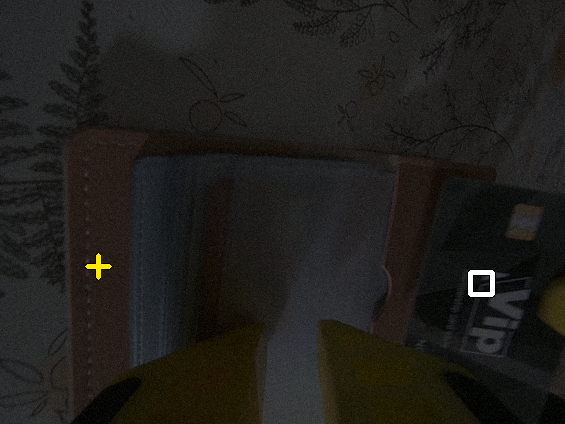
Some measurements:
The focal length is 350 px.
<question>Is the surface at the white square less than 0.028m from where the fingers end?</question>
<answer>no</answer>
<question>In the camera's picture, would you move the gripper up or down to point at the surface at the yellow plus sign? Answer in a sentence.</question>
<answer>Seen from the hand camera, aiming at the surface at the yellow plus sign calls for a shift up.</answer>
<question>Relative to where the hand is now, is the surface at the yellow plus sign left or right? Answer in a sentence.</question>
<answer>To bring the tool in line with the surface at the yellow plus sign, nudge it left.</answer>
